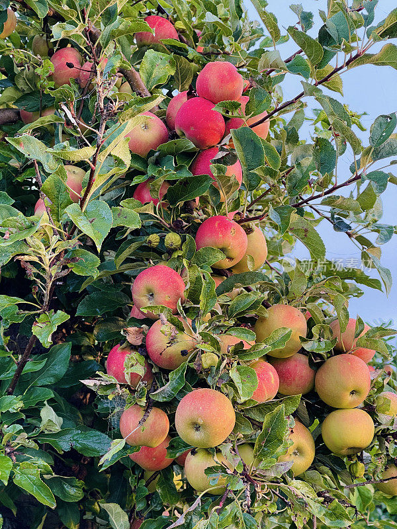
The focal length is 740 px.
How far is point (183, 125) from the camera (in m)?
1.064
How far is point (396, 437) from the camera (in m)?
1.059
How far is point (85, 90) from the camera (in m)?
1.230
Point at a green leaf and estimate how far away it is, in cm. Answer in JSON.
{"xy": [57, 192], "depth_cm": 88.4}
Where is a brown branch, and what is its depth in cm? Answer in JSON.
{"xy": [302, 92], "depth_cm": 104.2}
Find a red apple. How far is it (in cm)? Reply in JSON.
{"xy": [157, 288], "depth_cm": 97.8}
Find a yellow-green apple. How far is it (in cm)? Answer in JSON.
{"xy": [204, 418], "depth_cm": 87.8}
